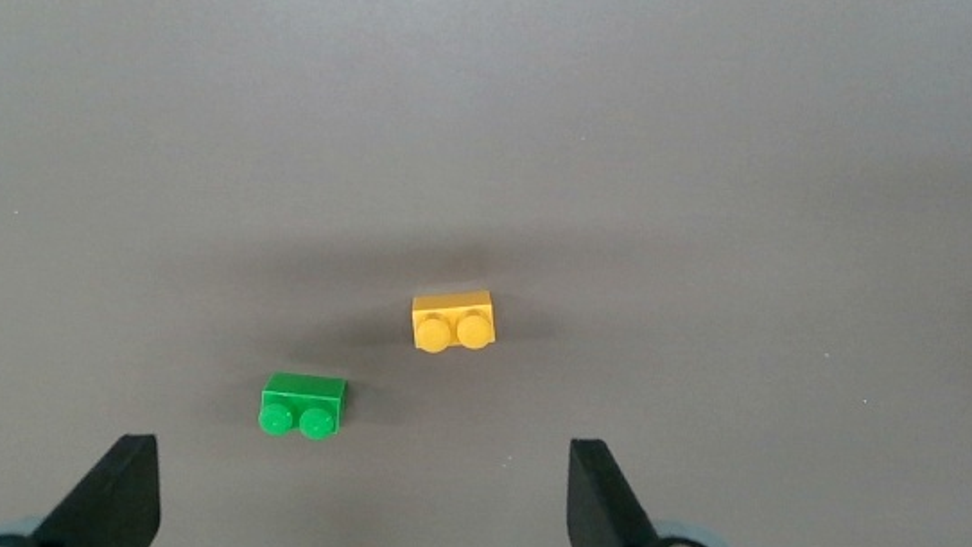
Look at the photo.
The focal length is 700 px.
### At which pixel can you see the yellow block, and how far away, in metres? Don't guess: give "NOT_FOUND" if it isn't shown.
(456,321), 0.54 metres

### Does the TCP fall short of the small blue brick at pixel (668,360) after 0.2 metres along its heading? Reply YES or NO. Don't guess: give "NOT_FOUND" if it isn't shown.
NOT_FOUND

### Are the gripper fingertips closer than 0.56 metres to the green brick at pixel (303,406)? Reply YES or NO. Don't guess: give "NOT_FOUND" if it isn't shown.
YES

